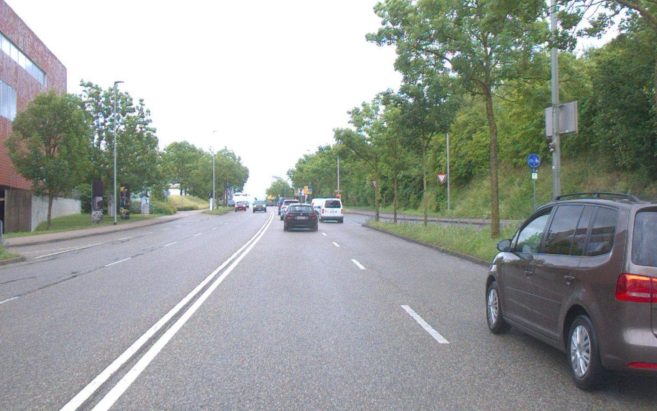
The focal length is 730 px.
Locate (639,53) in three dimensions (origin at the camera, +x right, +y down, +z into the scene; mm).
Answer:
(6032, -2805, 14369)

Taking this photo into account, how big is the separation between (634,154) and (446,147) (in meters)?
30.2

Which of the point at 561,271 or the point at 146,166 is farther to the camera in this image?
the point at 146,166

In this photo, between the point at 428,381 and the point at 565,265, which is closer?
the point at 428,381

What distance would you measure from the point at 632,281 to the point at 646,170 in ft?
94.9

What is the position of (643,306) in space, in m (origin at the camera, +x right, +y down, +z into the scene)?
(2.29, 0.70, 5.40)

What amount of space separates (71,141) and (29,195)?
1417 centimetres

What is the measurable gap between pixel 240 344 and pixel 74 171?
41.4 meters

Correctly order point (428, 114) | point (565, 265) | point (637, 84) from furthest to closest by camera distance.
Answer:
point (428, 114)
point (637, 84)
point (565, 265)

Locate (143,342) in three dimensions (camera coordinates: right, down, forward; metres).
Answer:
(-2.02, 1.43, 7.95)

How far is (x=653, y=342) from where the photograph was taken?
5.27 metres

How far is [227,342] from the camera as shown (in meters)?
8.00

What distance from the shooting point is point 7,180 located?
5654 cm

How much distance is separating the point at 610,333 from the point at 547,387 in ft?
2.42

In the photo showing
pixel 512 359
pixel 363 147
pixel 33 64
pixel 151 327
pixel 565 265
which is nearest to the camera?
pixel 565 265

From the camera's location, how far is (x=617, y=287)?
5697 mm

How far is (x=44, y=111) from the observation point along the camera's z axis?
46062mm

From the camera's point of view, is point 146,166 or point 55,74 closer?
point 146,166

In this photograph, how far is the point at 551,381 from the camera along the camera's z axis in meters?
6.56

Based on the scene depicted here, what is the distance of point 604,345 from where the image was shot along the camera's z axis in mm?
5989

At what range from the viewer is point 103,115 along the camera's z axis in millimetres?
57439

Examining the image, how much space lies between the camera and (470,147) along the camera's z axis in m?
56.1

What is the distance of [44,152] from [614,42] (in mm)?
40464
